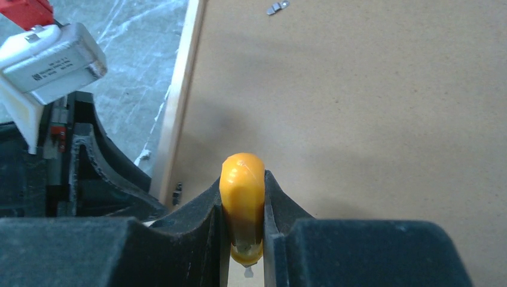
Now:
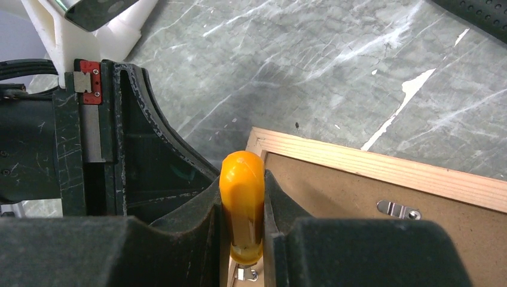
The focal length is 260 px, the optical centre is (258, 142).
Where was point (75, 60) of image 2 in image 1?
moved
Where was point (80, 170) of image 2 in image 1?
moved
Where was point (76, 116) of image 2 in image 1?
moved
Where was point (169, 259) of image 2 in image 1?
on the gripper
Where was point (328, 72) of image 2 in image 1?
out of view
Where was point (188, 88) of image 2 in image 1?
out of view
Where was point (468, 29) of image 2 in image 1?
out of view
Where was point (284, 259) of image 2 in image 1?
on the gripper
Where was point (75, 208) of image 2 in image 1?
moved
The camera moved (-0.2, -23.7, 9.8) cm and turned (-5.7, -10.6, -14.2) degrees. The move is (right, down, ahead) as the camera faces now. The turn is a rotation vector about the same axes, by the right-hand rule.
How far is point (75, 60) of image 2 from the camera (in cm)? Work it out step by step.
In image 1: it moved, so can't triangulate
Estimated depth ≈ 11.9 cm
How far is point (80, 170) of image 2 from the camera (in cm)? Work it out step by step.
In image 1: it moved, so can't triangulate
Estimated depth ≈ 12.3 cm
